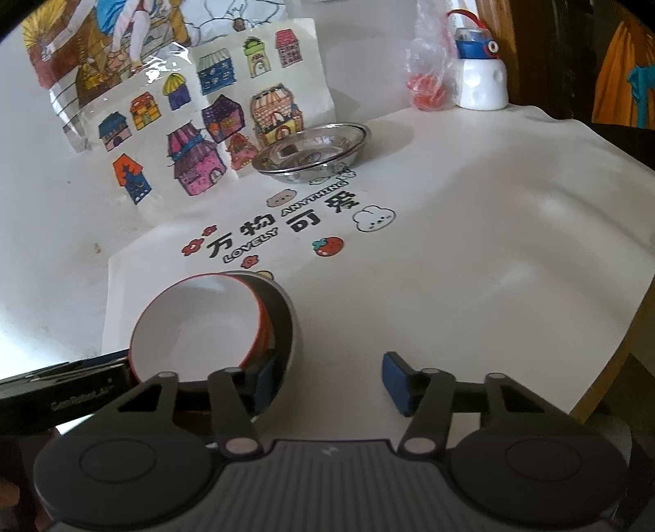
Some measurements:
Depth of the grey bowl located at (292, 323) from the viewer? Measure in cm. 15.2
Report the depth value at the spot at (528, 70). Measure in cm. 40.0
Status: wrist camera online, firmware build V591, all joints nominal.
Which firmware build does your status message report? The status message reports firmware build V591.
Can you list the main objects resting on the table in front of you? Bowls, a metal dish, a bottle, a plastic bag
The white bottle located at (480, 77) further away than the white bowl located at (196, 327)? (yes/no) yes
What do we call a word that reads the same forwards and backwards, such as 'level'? A word that reads the same in both directions is called a palindrome.
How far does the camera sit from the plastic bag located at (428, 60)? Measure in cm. 38.5
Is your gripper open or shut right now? Open
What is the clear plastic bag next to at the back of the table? A white and blue bottle
